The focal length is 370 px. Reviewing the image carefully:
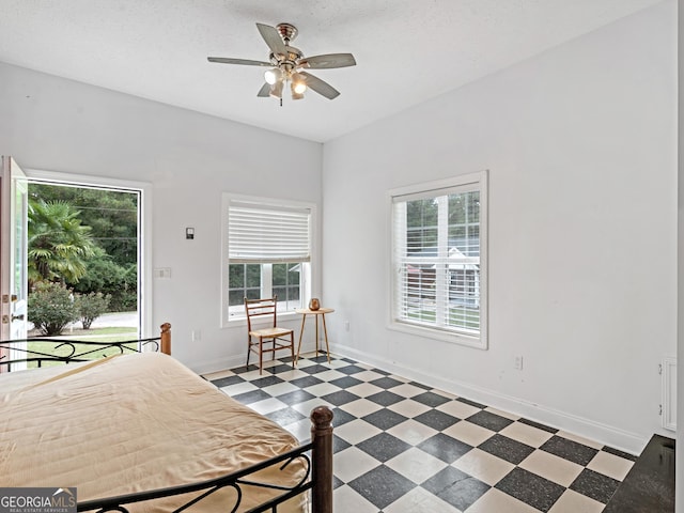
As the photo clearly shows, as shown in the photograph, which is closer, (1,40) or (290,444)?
(290,444)

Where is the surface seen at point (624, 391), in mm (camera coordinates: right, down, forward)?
(1896, 907, 2449)

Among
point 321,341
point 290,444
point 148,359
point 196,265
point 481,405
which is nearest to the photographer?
point 290,444

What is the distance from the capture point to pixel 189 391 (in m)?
1.85

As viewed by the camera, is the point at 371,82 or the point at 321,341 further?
the point at 321,341

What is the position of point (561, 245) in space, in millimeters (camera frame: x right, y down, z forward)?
(1660, -85, 2760)

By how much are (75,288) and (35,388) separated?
525cm

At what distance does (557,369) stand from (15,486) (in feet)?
10.2

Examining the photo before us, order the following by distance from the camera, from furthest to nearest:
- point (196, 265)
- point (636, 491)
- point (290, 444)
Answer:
point (196, 265) > point (636, 491) > point (290, 444)

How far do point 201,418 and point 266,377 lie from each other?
2.43 meters

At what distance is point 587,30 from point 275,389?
388 centimetres

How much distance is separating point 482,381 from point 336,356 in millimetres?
2002

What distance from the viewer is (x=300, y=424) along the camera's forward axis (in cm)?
286

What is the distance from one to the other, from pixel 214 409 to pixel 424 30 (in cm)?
273

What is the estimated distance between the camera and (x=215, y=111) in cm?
403

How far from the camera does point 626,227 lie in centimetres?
244

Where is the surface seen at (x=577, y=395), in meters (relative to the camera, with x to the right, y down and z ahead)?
(1.72, 1.02, 2.67)

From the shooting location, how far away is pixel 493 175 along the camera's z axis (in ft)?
10.5

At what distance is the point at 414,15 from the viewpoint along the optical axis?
241cm

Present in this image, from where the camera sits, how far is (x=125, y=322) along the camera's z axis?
6652 mm

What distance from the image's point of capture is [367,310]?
4.45 m

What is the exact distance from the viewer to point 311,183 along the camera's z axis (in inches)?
197
